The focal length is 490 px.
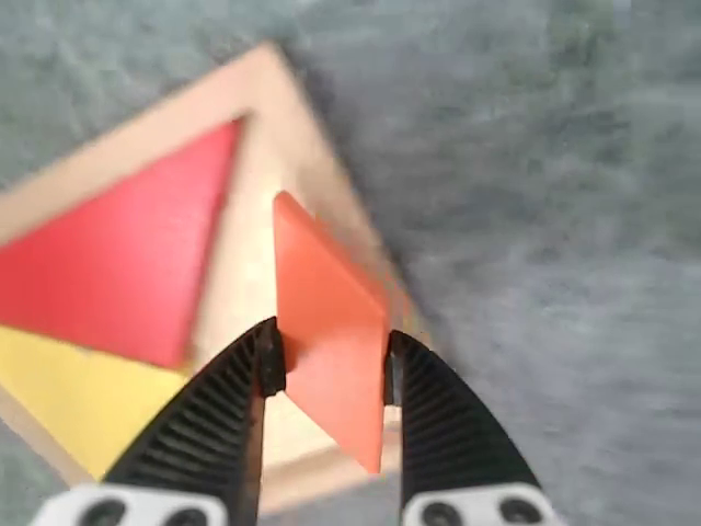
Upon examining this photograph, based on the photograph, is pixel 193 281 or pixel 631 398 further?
pixel 631 398

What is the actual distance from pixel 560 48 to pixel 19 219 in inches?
5.16

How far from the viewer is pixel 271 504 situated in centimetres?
15.9

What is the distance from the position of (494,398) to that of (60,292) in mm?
124

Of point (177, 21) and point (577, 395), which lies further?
point (577, 395)

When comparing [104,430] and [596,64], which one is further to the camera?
[104,430]

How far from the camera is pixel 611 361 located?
14.3 cm

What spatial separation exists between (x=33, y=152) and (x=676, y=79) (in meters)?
0.149

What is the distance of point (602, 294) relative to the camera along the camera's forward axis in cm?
13.3

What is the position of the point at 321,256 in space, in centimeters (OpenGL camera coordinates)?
(-0.9, 0.1, -10.8)

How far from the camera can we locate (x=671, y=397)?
148 millimetres

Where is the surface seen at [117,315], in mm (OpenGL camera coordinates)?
(-63, -13, -128)

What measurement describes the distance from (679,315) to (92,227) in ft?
0.503

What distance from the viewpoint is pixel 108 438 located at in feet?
0.483

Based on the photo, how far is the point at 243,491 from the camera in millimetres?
79

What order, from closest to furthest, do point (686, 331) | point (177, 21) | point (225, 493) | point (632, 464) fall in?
point (225, 493) → point (177, 21) → point (686, 331) → point (632, 464)

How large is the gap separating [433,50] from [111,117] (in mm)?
75

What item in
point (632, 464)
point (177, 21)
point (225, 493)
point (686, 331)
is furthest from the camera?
point (632, 464)

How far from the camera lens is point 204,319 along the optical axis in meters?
0.136

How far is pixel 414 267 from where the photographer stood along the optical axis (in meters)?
0.131

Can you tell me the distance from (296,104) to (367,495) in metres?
0.131

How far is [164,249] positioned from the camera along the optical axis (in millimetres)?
120

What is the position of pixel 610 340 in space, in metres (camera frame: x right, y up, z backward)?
(0.070, -0.022, -0.139)
